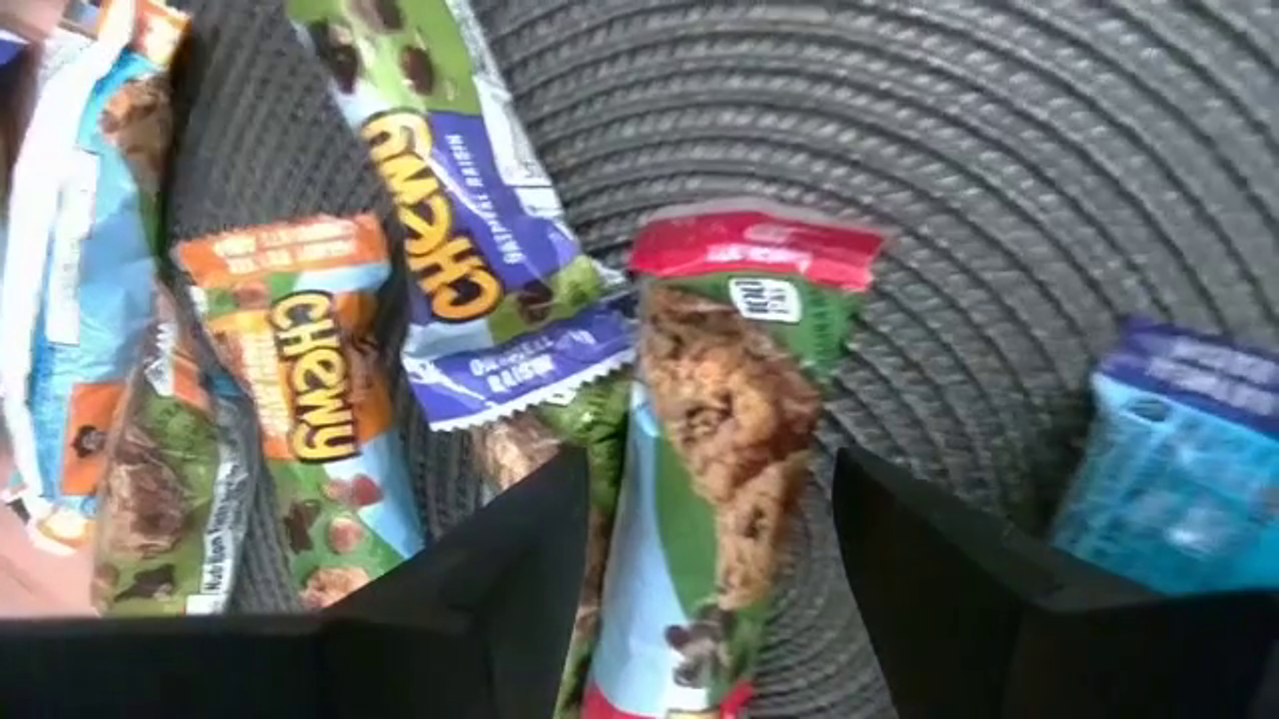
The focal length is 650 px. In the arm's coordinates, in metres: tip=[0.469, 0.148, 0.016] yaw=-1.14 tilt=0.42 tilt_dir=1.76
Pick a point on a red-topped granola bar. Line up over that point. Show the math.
Red-topped granola bar: at (724, 408)
Going straight down, the gripper lands at: (713, 470)
Gap right in the picture ≈ 0.005 m
Gap up in the picture ≈ 0.015 m
Picture right, in the arm's axes = (cos(yaw), sin(yaw)) = (cos(-1.14), sin(-1.14)) = (0.418, -0.909)
Picture up, in the arm's axes = (-sin(yaw), cos(yaw)) = (0.909, 0.418)
Move = gap right × picture right + gap up × picture up = 0.005 × (0.418, -0.909) + 0.015 × (0.909, 0.418) = (0.016, 0.002) m
New position = tip + move = (0.469, 0.148) + (0.016, 0.002) = (0.485, 0.150) m
Distance to move = √(0.016² + 0.002²) = 0.016 m
Already lined up (within 0.02 m)? 0.016 < 0.02, so yes
